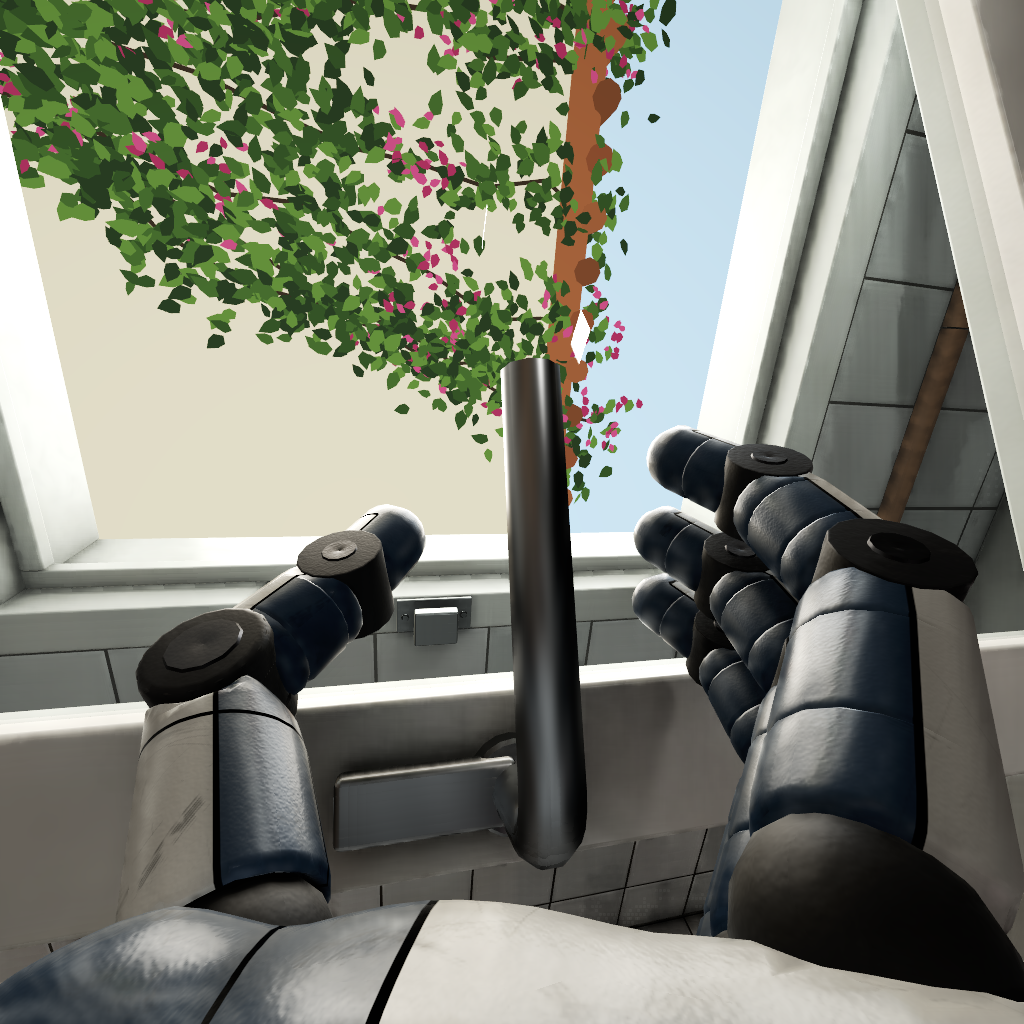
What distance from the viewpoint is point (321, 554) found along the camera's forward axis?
4.44 inches

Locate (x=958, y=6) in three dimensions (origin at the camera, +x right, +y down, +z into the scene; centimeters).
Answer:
(24.3, -27.5, 26.1)

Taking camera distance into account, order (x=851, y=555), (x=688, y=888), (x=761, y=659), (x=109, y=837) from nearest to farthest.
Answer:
(x=851, y=555), (x=761, y=659), (x=109, y=837), (x=688, y=888)

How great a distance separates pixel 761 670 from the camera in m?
0.090

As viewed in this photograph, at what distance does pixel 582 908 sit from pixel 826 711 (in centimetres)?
74.0

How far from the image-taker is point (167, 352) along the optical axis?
1.242m

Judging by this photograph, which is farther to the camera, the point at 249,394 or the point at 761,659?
the point at 249,394

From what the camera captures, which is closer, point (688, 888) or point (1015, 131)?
point (1015, 131)

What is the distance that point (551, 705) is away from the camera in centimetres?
9.2

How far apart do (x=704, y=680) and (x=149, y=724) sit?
0.367 feet

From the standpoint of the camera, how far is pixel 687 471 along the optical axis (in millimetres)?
108

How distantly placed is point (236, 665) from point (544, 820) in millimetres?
62

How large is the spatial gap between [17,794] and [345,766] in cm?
7.1

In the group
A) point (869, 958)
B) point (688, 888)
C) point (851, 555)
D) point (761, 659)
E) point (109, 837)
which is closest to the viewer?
point (869, 958)

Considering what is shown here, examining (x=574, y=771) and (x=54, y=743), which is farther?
(x=54, y=743)

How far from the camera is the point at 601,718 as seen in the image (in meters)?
0.141

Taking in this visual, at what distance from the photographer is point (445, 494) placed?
5.025 ft

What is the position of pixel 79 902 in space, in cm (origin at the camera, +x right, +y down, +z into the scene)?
(-9.7, 8.8, 10.8)

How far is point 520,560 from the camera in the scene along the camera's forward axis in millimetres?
98

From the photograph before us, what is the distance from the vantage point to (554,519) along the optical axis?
3.88 inches

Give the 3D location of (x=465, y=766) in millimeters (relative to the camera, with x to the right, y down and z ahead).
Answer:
(-12, 64, 121)

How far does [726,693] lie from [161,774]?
0.346 ft
